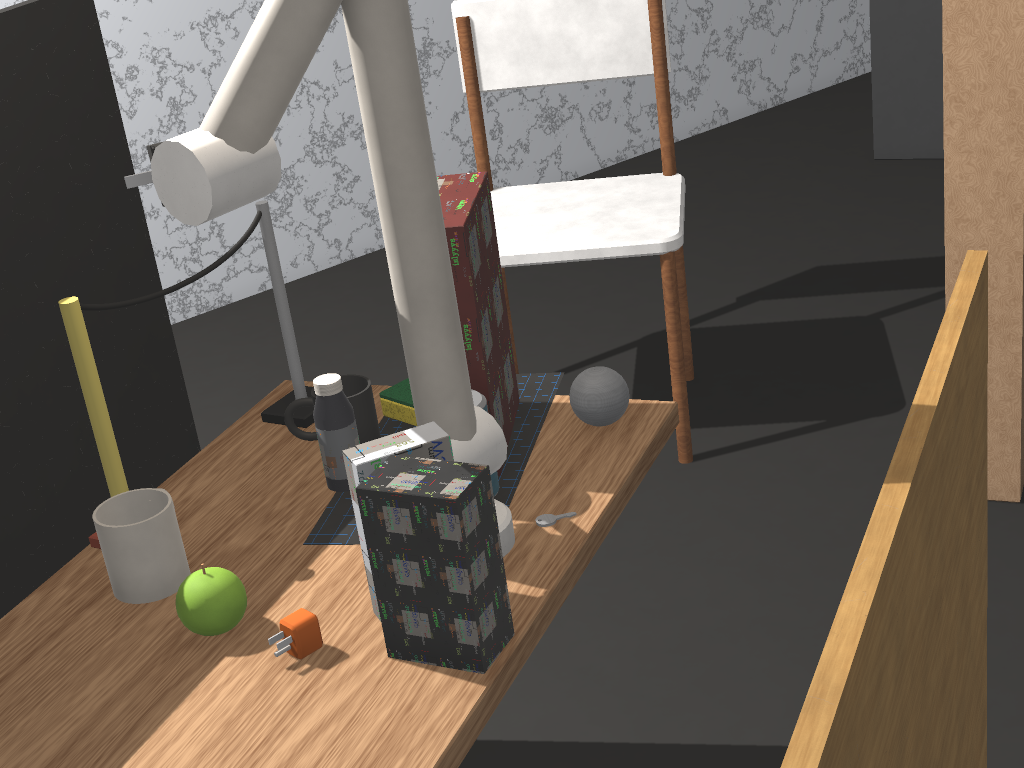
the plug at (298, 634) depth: 133 centimeters.
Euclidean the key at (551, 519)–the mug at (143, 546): 40 centimeters.
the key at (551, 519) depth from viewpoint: 152 centimeters.
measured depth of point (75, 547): 184 centimeters.
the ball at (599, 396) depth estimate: 166 centimeters.
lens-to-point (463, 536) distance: 124 centimeters.
